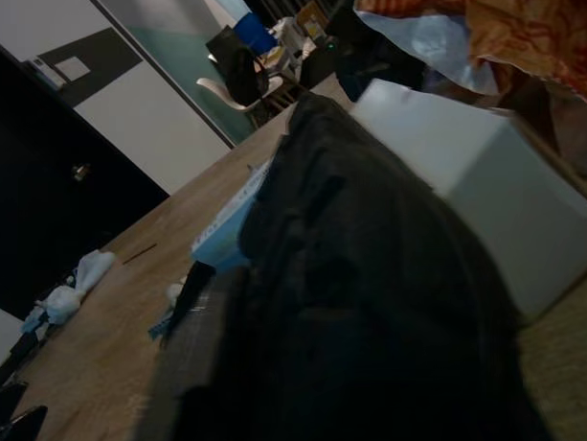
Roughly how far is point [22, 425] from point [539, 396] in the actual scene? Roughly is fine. 430 mm.
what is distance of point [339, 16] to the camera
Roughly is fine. 274 mm.
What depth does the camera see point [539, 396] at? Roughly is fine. 111 mm.
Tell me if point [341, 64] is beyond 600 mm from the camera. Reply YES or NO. NO.
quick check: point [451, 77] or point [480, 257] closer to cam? Point [480, 257].
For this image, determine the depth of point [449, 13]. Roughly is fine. 162 mm.
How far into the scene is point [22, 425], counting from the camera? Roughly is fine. 362 mm.
